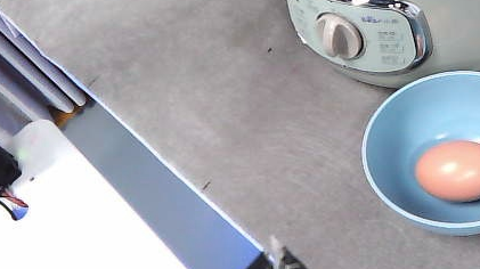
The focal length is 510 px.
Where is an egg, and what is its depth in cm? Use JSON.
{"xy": [460, 170], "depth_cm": 34.8}
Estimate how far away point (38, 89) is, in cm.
161.6
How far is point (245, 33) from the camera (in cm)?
54.1
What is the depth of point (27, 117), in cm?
165.2
